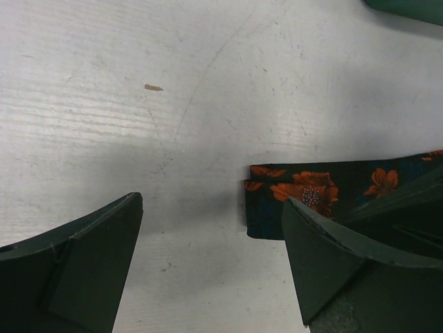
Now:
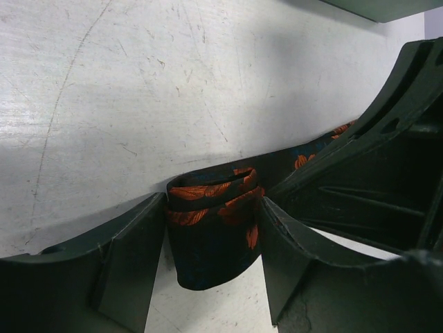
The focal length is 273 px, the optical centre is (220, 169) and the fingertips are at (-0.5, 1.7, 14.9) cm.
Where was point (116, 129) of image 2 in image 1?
[226, 110]
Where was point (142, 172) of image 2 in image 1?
[237, 142]
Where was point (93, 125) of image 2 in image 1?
[213, 105]
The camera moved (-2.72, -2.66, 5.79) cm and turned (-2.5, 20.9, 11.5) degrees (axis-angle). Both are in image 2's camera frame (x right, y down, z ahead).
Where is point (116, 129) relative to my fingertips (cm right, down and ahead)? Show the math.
Match in image 1: (226, 110)
Lens distortion: small
Corrected for the turn = (226, 110) rotated by (2.5, -20.9, -11.5) degrees = (108, 103)
Parallax in y = 103 − 129 = -26 px
Pixels from centre = 103 − 169 = -66 px
Depth = (focal length × move down − pixels from centre × move ahead) / parallax = (273 × (-2.66) − (-66) × 5.79) / (-26) = (-726.18 − (-382.14)) / (-26) = -344.04 / (-26) = 13.2 cm
Right of the camera = (x − centre x) × depth / focal length = (116 − 220) × 13.2 / 273 = -5.0 cm
Down from the camera = (y − centre y) × depth / focal length = (129 − 169) × 13.2 / 273 = -1.9 cm
From the fingertips = (right, down, depth) − fingertips = (-5.0, -1.9, 13.2) − (-0.5, 1.7, 14.9) = (-4.5, -3.6, -1.7) cm
Between the fingers? no
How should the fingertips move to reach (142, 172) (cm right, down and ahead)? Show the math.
Match in image 1: (237, 142)
Lens distortion: small
Corrected for the turn = (237, 142) rotated by (2.5, -20.9, -11.5) degrees = (128, 136)
Parallax in y = 136 − 172 = -36 px
Pixels from centre = 136 − 169 = -33 px
Depth = (focal length × move down − pixels from centre × move ahead) / parallax = (273 × (-2.66) − (-33) × 5.79) / (-36) = (-726.18 − (-191.07)) / (-36) = -535.11 / (-36) = 14.9 cm
Right of the camera = (x − centre x) × depth / focal length = (142 − 220) × 14.9 / 273 = -4.3 cm
Down from the camera = (y − centre y) × depth / focal length = (172 − 169) × 14.9 / 273 = 0.2 cm
From the fingertips = (right, down, depth) − fingertips = (-4.3, 0.2, 14.9) − (-0.5, 1.7, 14.9) = (-3.8, -1.5, 0.0) cm
Between the fingers? maybe
